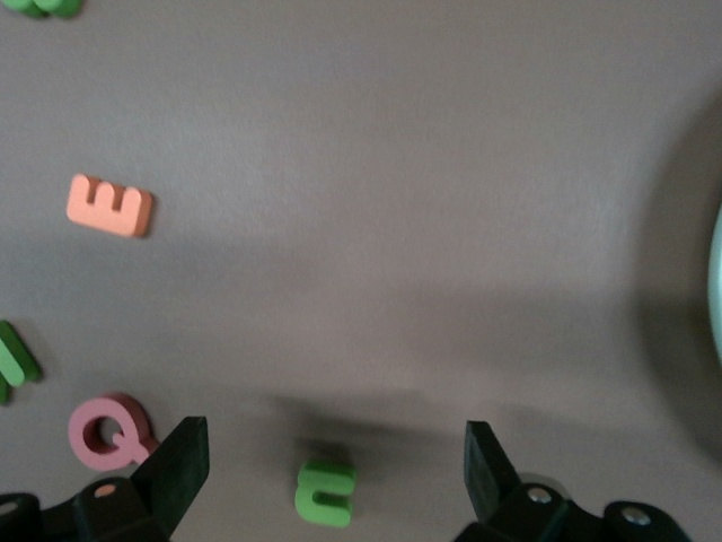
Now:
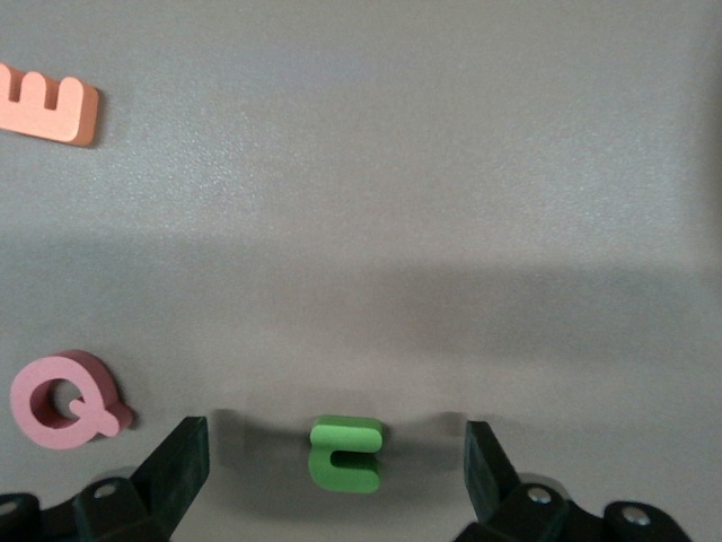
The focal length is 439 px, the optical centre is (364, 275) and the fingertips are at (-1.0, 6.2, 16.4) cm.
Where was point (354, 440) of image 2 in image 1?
[332, 484]
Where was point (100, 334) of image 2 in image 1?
[139, 381]
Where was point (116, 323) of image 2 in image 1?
[152, 371]
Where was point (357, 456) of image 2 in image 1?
[334, 497]
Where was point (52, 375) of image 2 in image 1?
[100, 413]
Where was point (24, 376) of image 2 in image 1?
[79, 413]
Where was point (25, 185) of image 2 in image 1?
[93, 266]
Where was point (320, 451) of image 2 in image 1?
[305, 490]
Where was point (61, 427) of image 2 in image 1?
[105, 453]
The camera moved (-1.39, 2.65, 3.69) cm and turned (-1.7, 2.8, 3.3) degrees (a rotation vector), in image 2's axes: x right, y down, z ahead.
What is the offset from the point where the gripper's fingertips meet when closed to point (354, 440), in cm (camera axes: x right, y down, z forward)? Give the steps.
Match in image 1: (332, 484)
Lens distortion: small
Without the rotation = (332, 484) rotated by (1.7, -2.8, -3.3) degrees = (323, 471)
Shift in x = 323 − 354 = -31 px
Pixels from centre = 323 − 364 = -41 px
Depth = (focal length × move right − pixels from centre × move ahead) ÷ shift = (439 × (-1.39) − (-41) × 3.69) ÷ (-31) = (-610.21 − (-151.29)) ÷ (-31) = -458.92 ÷ (-31) = 14.8 cm
Right of the camera = (x − centre x) × depth ÷ focal length = (354 − 364) × 14.8 ÷ 439 = -0.3 cm
Down from the camera = (y − centre y) × depth ÷ focal length = (440 − 275) × 14.8 ÷ 439 = 5.6 cm
Offset = (right, down, depth) − fingertips = (-0.3, 5.6, 14.8) − (-1.0, 6.2, 16.4) = (0.7, -0.6, -1.6) cm
Would the fingertips close on that exact spot? yes
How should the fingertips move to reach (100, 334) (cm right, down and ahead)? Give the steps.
Match in image 1: (139, 381)
Lens distortion: small
Without the rotation = (139, 381) rotated by (1.7, -2.8, -3.3) degrees = (119, 384)
Shift in y = 384 − 334 = 50 px
Pixels from centre = 384 − 275 = 109 px
Depth = (focal length × move down − pixels from centre × move ahead) ÷ shift = (439 × 2.65 − 109 × 3.69) ÷ 50 = (1163.35 − 402.21) ÷ 50 = 761.14 ÷ 50 = 15.2 cm
Right of the camera = (x − centre x) × depth ÷ focal length = (100 − 364) × 15.2 ÷ 439 = -9.1 cm
Down from the camera = (y − centre y) × depth ÷ focal length = (334 − 275) × 15.2 ÷ 439 = 2.0 cm
Offset = (right, down, depth) − fingertips = (-9.1, 2.0, 15.2) − (-1.0, 6.2, 16.4) = (-8.1, -4.2, -1.2) cm
Would the fingertips close on that exact spot? no
